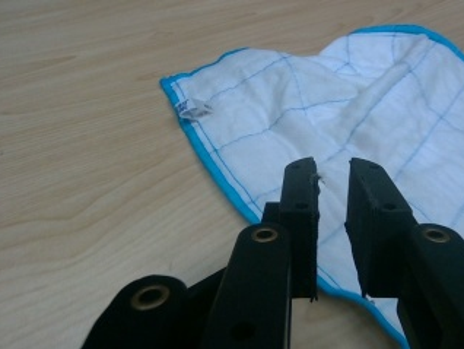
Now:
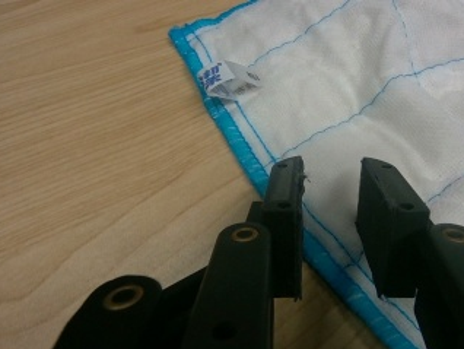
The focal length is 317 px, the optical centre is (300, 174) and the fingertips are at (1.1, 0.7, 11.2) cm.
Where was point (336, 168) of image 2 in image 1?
[250, 157]
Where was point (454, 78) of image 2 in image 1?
[328, 111]
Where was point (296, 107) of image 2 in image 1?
[231, 123]
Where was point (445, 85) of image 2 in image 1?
[322, 115]
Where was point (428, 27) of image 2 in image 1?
[311, 82]
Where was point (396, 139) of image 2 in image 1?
[286, 143]
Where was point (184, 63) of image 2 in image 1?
[168, 99]
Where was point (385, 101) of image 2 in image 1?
[284, 121]
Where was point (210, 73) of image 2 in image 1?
[182, 105]
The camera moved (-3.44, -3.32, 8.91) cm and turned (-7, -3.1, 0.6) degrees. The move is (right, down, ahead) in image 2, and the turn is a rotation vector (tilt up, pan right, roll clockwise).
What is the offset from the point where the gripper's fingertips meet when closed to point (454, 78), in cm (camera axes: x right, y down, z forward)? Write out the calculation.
Same point in image 1: (328, 111)
Lens distortion: small
With the camera's turn undone = (328, 111) rotated by (7, 3.1, -0.6) degrees = (346, 69)
Shift in x = 346 − 454 = -108 px
Pixels from centre = 346 − 300 = 46 px
Depth = (focal length × move right − pixels from centre × move ahead) ÷ shift = (317 × (-3.44) − 46 × 8.91) ÷ (-108) = (-1090.48 − 409.86) ÷ (-108) = -1500.34 ÷ (-108) = 13.9 cm
Right of the camera = (x − centre x) × depth ÷ focal length = (454 − 300) × 13.9 ÷ 317 = 6.8 cm
Down from the camera = (y − centre y) × depth ÷ focal length = (78 − 174) × 13.9 ÷ 317 = -4.2 cm
From the fingertips = (right, down, depth) − fingertips = (6.8, -4.2, 13.9) − (1.1, 0.7, 11.2) = (5.7, -4.9, 2.7) cm
Between the fingers? no
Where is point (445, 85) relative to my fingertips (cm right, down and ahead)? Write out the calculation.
Same point in image 1: (322, 115)
Lens distortion: small
With the camera's turn undone = (322, 115) rotated by (7, 3.1, -0.6) degrees = (339, 73)
Shift in x = 339 − 445 = -106 px
Pixels from centre = 339 − 300 = 39 px
Depth = (focal length × move right − pixels from centre × move ahead) ÷ shift = (317 × (-3.44) − 39 × 8.91) ÷ (-106) = (-1090.48 − 347.49) ÷ (-106) = -1437.97 ÷ (-106) = 13.6 cm
Right of the camera = (x − centre x) × depth ÷ focal length = (445 − 300) × 13.6 ÷ 317 = 6.2 cm
Down from the camera = (y − centre y) × depth ÷ focal length = (85 − 174) × 13.6 ÷ 317 = -3.8 cm
From the fingertips = (right, down, depth) − fingertips = (6.2, -3.8, 13.6) − (1.1, 0.7, 11.2) = (5.1, -4.5, 2.4) cm
Between the fingers? no
